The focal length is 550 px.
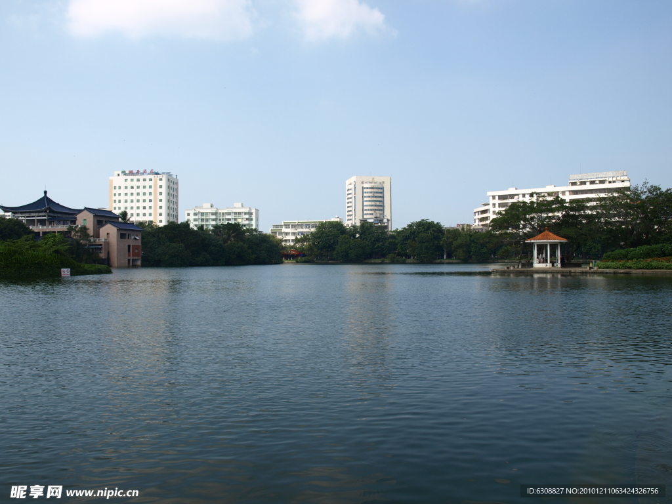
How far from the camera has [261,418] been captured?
781 centimetres

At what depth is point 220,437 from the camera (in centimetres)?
702

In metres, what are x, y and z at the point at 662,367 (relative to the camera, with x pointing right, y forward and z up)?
(6.59, 11.03, -2.32)

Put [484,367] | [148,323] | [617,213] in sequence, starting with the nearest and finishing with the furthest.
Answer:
[484,367] < [148,323] < [617,213]

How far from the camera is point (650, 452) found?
21.2 ft

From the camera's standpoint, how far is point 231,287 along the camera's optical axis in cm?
4006

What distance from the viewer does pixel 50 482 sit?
575 cm

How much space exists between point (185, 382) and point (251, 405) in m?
2.07

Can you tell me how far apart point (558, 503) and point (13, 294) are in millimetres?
31224

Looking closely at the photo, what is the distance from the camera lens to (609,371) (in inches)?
425

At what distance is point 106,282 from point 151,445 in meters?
40.7

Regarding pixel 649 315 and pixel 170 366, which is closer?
pixel 170 366

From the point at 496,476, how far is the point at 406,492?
3.49 ft

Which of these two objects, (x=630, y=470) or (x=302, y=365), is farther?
(x=302, y=365)

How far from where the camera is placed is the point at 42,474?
19.4ft

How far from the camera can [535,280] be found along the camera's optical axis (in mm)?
43281

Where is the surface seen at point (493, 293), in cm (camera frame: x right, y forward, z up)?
(912, 3161, -237)

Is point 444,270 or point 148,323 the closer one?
point 148,323

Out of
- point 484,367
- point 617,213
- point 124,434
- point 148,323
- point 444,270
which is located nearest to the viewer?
point 124,434

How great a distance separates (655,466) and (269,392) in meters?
5.67

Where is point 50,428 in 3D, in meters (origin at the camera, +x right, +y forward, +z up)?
(-3.86, 7.38, -2.39)

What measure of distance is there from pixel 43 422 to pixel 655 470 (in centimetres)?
774

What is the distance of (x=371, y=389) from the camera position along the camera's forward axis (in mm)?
9438
